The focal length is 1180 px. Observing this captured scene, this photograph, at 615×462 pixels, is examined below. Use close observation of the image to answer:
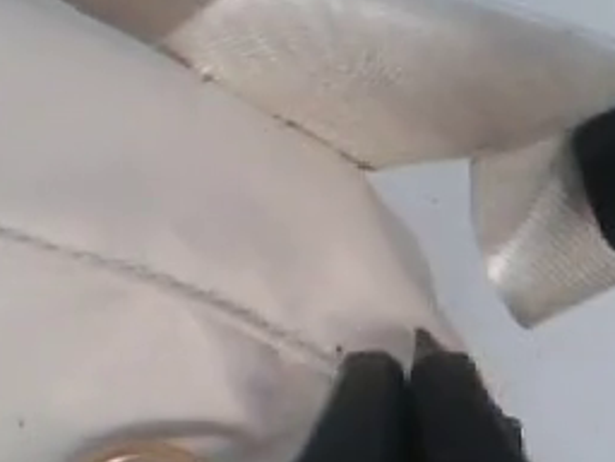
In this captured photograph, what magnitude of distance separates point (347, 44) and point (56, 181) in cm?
4.8

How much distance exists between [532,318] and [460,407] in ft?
0.21

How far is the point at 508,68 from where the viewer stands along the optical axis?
0.14 metres

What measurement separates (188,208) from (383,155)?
0.098ft

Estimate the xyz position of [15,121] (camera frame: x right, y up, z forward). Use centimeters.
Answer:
(-4.2, 1.6, 17.3)

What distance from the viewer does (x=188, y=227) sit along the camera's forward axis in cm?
17.6

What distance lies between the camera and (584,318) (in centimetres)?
41.2

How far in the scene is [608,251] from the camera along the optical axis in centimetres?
15.6

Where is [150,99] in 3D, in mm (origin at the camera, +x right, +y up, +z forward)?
(-23, 20, 177)

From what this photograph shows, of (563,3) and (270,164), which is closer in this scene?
(270,164)

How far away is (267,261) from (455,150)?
0.117ft

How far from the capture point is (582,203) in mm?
152

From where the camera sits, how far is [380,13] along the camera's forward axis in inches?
5.99

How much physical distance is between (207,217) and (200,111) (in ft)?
0.05

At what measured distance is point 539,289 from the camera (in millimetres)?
160

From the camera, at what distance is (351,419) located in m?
0.10

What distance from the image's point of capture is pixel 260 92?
174 mm

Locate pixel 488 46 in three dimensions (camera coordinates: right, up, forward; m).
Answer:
(0.022, 0.023, 0.143)

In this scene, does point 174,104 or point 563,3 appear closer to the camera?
point 174,104

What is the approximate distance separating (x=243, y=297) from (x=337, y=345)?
0.02m
